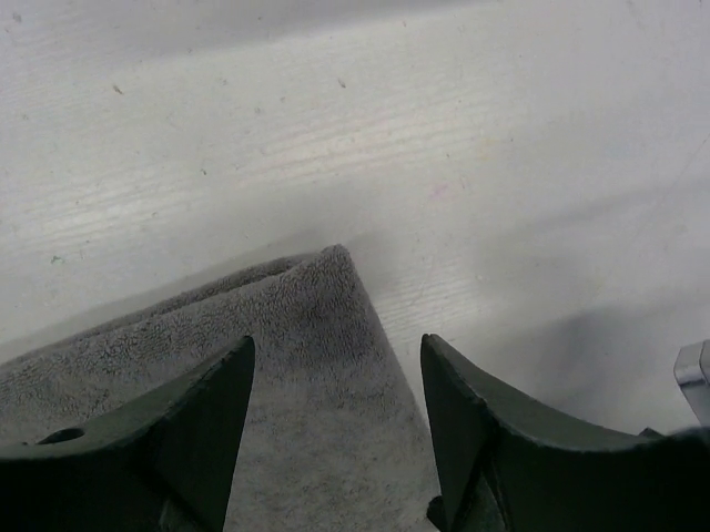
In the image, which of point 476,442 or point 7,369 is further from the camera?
point 7,369

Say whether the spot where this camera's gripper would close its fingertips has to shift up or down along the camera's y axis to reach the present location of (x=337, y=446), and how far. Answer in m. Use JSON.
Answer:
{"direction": "down", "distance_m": 0.072}

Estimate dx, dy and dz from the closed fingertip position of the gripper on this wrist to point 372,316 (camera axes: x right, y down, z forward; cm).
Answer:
(1.3, 0.1, 8.4)

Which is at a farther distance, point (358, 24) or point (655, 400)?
point (655, 400)

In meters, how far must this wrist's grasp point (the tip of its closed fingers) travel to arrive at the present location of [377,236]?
0.093

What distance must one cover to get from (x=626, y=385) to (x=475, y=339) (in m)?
0.104

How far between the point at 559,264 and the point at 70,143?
262mm

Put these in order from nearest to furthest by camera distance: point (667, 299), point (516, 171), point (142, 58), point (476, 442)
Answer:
point (476, 442) → point (142, 58) → point (516, 171) → point (667, 299)

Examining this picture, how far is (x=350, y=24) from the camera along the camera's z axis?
0.688 ft

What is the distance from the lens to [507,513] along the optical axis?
68 mm

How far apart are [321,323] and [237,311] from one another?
0.042 metres

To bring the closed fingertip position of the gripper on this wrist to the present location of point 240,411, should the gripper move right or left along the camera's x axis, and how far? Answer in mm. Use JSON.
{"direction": "left", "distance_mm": 28}

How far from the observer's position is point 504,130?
0.227 meters

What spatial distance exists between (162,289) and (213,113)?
9.3 cm

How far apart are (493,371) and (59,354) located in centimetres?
23.1

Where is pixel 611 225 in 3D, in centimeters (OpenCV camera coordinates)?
(14.1, -2.5, 24.3)

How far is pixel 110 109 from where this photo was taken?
0.673ft

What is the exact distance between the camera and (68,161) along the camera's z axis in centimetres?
20.7

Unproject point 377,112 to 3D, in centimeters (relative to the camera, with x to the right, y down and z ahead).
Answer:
(0.8, -8.0, 21.9)

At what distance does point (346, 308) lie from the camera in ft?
0.727

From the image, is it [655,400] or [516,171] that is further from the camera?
[655,400]

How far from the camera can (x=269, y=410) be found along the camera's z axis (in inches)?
8.86

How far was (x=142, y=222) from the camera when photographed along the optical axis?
0.708ft

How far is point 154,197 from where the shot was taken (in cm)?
21.4

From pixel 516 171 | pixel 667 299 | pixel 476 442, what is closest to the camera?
pixel 476 442

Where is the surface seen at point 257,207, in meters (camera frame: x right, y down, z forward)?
(-0.053, -0.032, 0.221)

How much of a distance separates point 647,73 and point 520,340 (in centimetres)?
16.0
